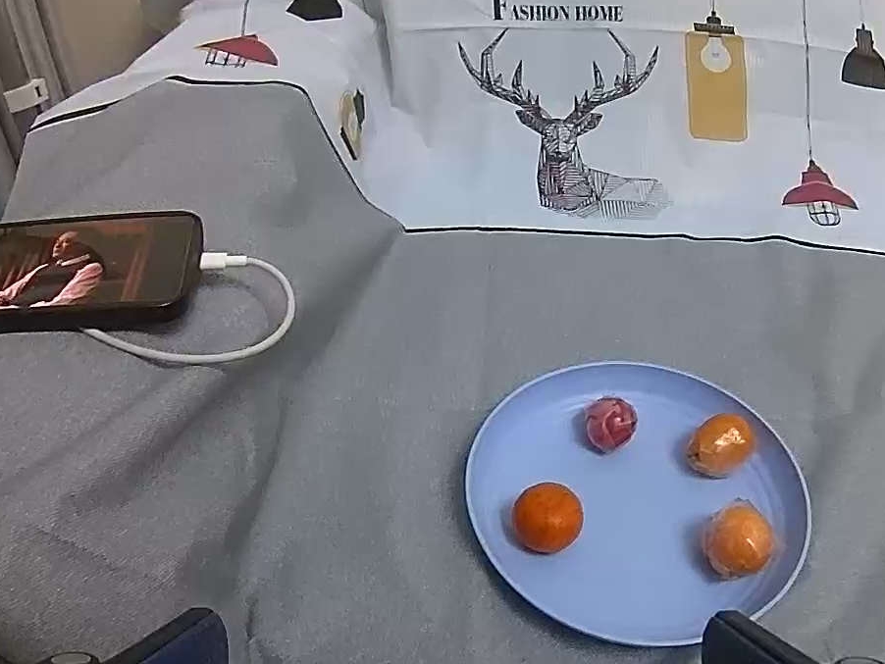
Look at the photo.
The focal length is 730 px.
[request] What would you say the width of the orange fruit located at (546,513) is?
A) 15 centimeters
B) 8 centimeters
C) 2 centimeters
D) 4 centimeters
[reply] D
[request] Where along the depth axis is the orange fruit located at (546,513), counting from the camera?
A) 24 centimeters
B) 39 centimeters
[reply] B
[request] What's the z-distance of the phone located at (99,270) from the camera?
A) 17 centimeters
B) 100 centimeters
C) 56 centimeters
D) 31 centimeters
[reply] D
[request] What's the distance from my viewpoint to the pale blue plate located at (634,580)?
A) 61 centimeters
B) 39 centimeters
C) 95 centimeters
D) 147 centimeters
[reply] B
